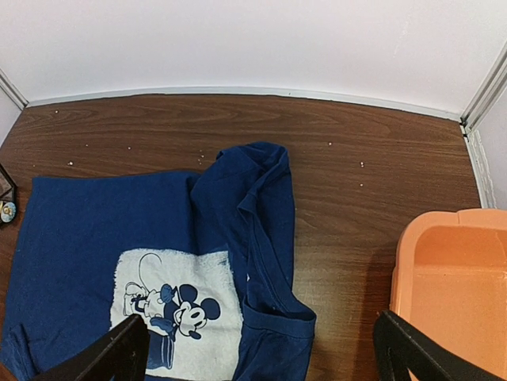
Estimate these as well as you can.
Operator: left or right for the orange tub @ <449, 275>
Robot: Pretty sure it's right.
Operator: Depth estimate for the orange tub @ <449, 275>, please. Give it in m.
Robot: 0.287 m or so.
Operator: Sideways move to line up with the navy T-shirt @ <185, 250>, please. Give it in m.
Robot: My estimate is 0.093 m left.
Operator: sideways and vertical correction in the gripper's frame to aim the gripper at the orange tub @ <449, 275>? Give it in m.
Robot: Move the gripper 0.259 m right and 0.137 m down.
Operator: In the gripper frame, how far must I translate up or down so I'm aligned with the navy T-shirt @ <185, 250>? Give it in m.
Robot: It's 0.116 m down in the gripper's frame.
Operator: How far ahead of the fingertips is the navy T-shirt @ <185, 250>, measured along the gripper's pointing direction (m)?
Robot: 0.205 m forward.
